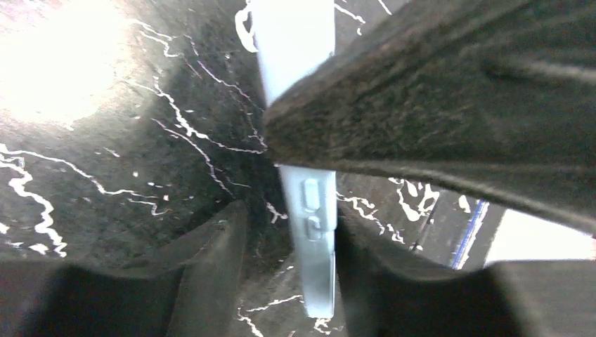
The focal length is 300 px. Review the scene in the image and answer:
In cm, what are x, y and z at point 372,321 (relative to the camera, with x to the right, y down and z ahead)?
(2.0, 3.7, 7.4)

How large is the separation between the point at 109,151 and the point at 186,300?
0.088 metres

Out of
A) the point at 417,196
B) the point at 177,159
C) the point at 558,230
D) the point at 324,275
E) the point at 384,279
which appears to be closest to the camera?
the point at 384,279

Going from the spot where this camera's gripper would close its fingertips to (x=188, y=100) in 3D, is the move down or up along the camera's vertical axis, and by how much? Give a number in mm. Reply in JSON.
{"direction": "up", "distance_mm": 51}

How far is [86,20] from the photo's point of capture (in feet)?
0.379

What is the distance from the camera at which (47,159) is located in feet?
0.372

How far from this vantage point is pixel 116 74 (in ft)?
0.403

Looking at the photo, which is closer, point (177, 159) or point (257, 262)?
point (177, 159)

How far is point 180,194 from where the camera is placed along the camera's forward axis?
14.3cm

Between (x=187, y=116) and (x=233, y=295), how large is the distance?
8.1 cm

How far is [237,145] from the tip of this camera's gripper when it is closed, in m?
0.041

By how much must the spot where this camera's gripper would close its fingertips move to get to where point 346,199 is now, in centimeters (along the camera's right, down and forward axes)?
(3.8, 0.1, 5.4)

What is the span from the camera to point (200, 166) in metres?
0.147

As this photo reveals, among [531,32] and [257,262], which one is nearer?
[531,32]

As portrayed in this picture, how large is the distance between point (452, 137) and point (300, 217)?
1.78 inches

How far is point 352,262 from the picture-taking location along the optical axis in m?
0.097

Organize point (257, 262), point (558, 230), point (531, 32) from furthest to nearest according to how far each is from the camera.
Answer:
point (558, 230) → point (257, 262) → point (531, 32)

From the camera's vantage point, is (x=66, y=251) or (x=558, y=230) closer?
(x=66, y=251)

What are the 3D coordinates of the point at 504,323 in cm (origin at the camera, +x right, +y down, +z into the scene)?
(2.4, 1.7, 3.4)

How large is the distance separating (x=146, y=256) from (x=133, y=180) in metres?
0.060

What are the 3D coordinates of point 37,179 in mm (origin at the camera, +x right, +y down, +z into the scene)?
(-96, 3, 112)

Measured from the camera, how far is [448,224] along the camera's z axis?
0.285 meters

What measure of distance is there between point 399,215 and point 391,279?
0.623 feet

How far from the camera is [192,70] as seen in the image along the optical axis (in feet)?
0.458

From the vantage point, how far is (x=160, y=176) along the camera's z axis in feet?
0.449

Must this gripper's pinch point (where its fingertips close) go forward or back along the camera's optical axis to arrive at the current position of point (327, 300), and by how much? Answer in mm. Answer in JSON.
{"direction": "back", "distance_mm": 24}

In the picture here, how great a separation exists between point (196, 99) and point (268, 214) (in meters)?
0.072
